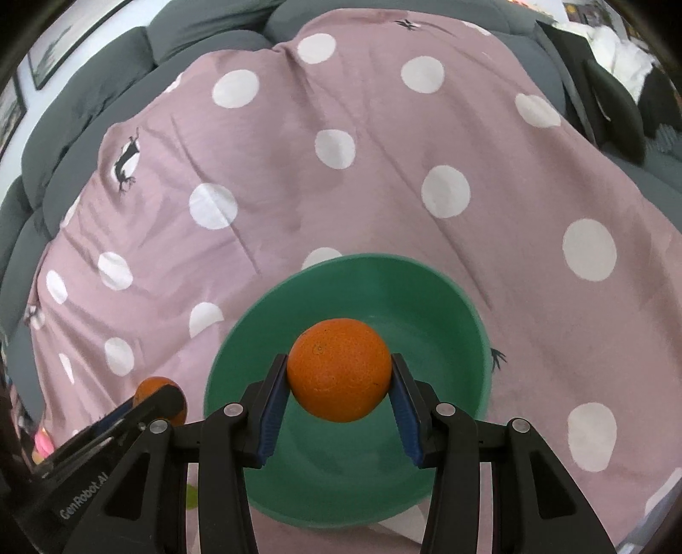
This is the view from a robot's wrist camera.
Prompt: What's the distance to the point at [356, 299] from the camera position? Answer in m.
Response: Roughly 0.250 m from the viewpoint.

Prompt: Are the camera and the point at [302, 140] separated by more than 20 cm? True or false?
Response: true

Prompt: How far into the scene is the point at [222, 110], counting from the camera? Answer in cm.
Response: It's roughly 26.6 cm from the lens.

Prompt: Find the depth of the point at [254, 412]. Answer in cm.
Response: Around 7.8 cm.

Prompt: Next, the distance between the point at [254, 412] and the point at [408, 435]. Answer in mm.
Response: Around 52 mm.

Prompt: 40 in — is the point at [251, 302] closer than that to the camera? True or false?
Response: true

